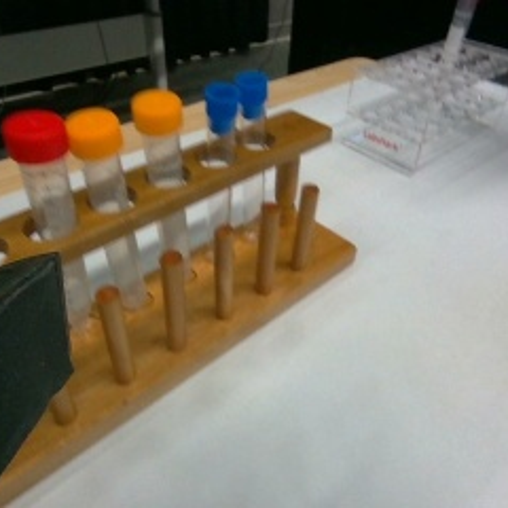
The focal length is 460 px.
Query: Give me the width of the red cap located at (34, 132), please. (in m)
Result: Around 0.021 m.
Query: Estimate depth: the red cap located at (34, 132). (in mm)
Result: Around 161 mm.
